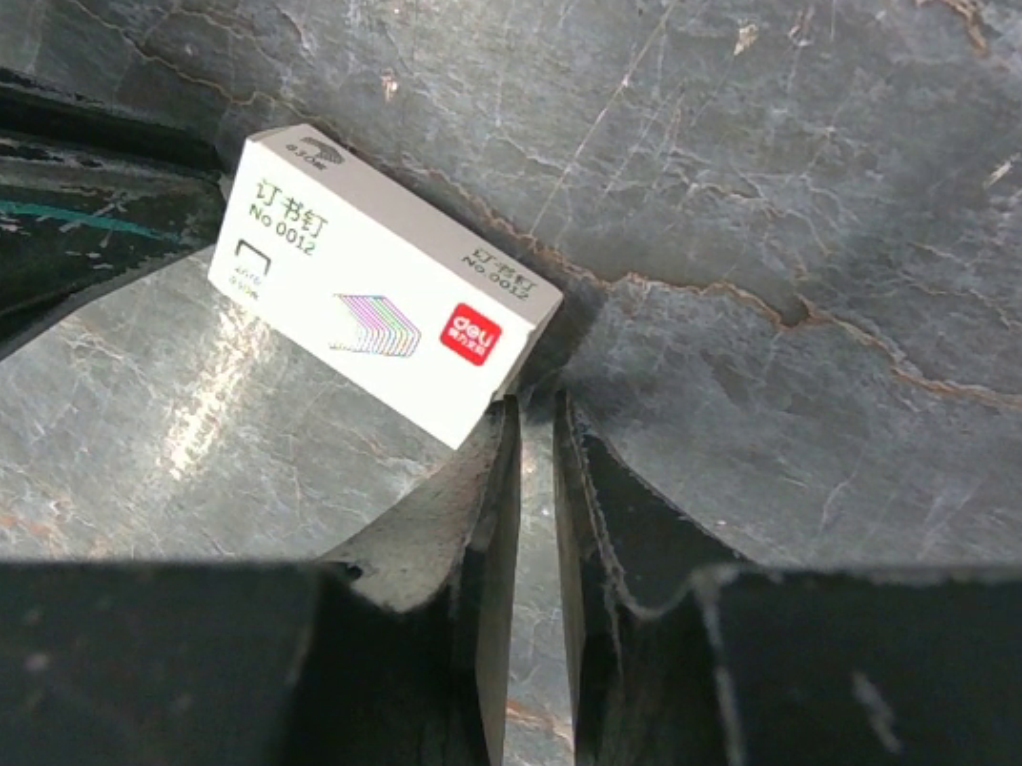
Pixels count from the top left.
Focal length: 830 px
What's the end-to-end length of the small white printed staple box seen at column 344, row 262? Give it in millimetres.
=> 55 millimetres
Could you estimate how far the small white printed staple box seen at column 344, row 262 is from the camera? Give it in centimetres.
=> 13.4 centimetres
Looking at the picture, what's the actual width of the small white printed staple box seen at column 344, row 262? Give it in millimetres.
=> 32 millimetres
